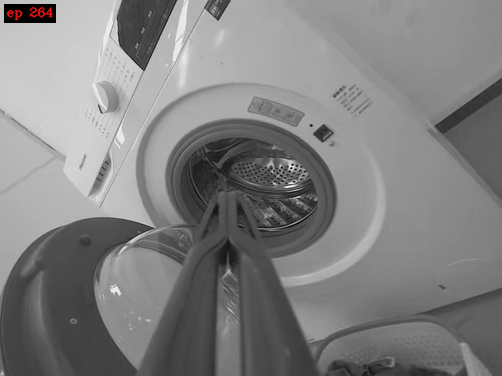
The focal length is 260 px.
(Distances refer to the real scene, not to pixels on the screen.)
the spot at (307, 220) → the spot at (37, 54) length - 135 cm.
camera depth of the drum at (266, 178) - 93 cm.
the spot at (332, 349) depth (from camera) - 58 cm.
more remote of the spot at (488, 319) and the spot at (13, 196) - The spot at (13, 196).
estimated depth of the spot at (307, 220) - 55 cm.
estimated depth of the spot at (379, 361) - 54 cm.
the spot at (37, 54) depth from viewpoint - 103 cm.
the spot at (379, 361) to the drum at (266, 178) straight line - 59 cm.
